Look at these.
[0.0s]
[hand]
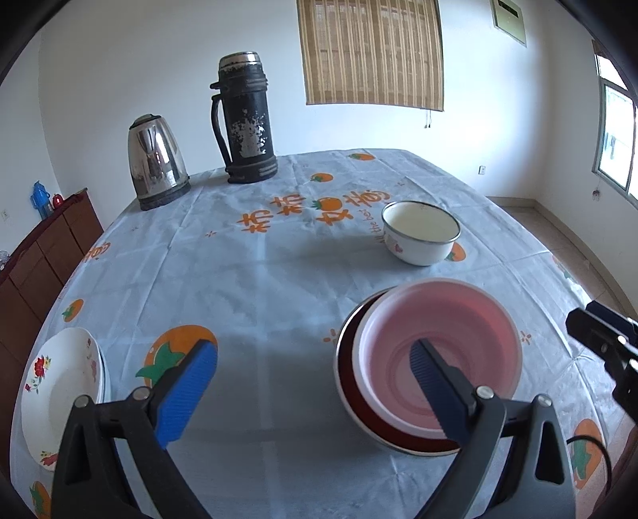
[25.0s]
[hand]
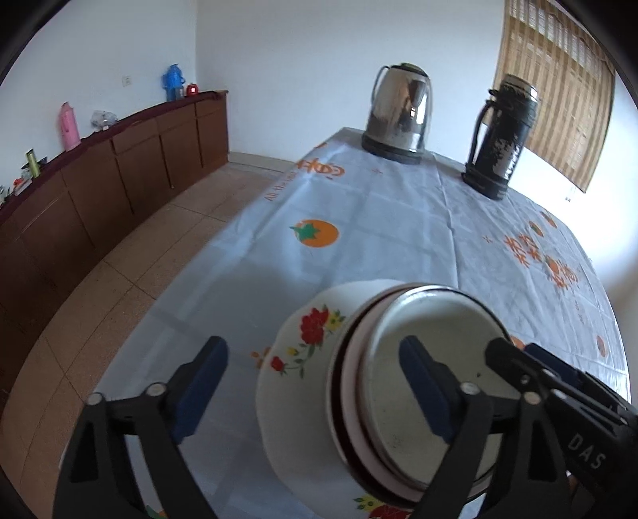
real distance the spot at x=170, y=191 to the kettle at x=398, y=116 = 74.1 inches
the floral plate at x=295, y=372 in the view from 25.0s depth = 5.6 inches
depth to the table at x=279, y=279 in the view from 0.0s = 11.3 inches
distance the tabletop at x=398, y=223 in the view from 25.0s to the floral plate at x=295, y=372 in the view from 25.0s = 10.3 inches
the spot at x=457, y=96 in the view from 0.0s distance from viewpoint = 56.8 inches
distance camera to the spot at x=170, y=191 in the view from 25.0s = 66.7 inches
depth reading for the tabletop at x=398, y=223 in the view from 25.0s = 12.8 inches
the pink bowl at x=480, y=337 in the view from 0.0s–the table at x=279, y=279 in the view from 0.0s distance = 8.6 inches
